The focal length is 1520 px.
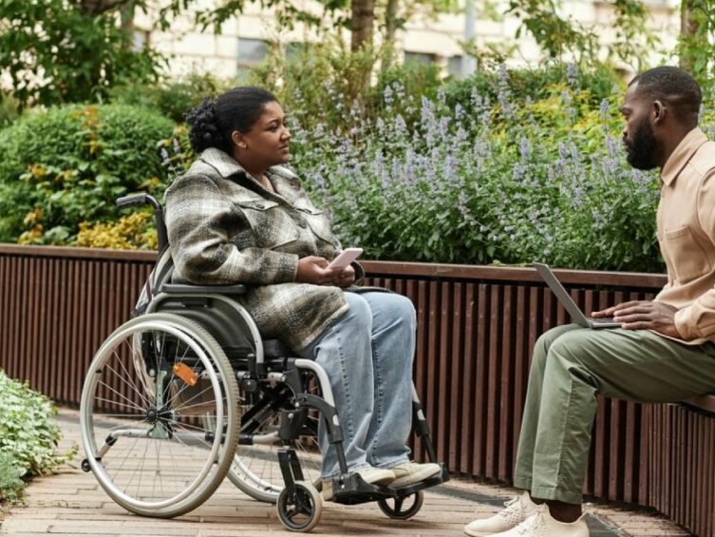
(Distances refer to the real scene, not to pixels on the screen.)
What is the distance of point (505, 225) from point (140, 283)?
2459 mm

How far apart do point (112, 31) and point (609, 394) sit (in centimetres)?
944

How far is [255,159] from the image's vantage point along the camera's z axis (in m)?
5.55

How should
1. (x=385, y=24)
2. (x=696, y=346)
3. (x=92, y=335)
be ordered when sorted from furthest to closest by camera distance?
(x=385, y=24) → (x=92, y=335) → (x=696, y=346)

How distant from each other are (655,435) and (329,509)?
1243 millimetres

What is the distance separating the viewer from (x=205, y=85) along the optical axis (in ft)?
41.8

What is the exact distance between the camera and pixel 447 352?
6.61 m

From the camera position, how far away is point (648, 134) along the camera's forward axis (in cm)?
485

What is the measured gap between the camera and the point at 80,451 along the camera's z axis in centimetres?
712

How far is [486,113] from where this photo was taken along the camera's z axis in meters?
8.10

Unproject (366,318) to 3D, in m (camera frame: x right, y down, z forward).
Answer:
(0.03, 0.17, 5.23)

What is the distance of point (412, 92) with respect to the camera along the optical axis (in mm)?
11660

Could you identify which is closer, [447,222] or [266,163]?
[266,163]

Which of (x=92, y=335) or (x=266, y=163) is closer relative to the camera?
(x=266, y=163)

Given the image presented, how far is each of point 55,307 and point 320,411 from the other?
13.7ft

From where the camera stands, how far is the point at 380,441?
518 cm

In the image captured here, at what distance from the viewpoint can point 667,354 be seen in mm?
4655

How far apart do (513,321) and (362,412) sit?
1.39 meters

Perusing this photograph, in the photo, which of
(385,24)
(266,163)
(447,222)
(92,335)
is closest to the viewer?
(266,163)

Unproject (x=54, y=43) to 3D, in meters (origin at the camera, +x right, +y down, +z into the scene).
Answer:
(-2.64, -1.96, 13.23)

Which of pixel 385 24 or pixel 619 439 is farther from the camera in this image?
pixel 385 24

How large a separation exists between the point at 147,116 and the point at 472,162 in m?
4.05

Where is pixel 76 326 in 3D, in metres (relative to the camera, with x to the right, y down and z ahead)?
(-1.63, 0.34, 8.79)
